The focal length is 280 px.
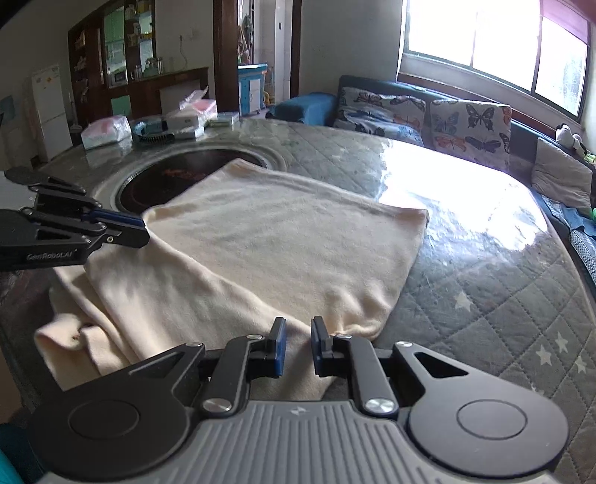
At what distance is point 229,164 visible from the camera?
390 millimetres

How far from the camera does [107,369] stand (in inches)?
5.33

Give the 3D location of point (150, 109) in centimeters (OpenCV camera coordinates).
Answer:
(-136.4, -137.4, 201.0)

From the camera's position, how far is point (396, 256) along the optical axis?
0.249 metres

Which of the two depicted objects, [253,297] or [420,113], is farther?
[420,113]

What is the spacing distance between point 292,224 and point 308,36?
2222 mm

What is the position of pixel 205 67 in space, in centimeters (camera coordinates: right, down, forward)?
(-90.3, -184.1, 208.9)

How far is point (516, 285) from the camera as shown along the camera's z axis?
0.228m

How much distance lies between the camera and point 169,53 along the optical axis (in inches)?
81.41

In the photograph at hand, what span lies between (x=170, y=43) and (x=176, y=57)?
202 mm

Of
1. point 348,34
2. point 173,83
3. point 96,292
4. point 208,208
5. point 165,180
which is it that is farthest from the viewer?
point 173,83

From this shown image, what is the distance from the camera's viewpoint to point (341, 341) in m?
0.098

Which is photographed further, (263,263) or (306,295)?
(263,263)

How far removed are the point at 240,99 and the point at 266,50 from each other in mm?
1589

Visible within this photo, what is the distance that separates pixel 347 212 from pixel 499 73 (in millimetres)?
2930

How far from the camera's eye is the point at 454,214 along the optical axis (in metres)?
0.326

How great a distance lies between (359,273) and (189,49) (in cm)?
297.3

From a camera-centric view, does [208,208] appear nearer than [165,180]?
Yes

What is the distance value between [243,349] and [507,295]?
265 mm

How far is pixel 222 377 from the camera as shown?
68mm

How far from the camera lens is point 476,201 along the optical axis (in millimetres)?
362

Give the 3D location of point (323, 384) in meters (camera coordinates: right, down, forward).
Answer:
(0.013, 0.067, 0.136)

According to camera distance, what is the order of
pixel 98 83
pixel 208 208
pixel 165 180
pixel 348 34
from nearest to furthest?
pixel 208 208
pixel 165 180
pixel 348 34
pixel 98 83
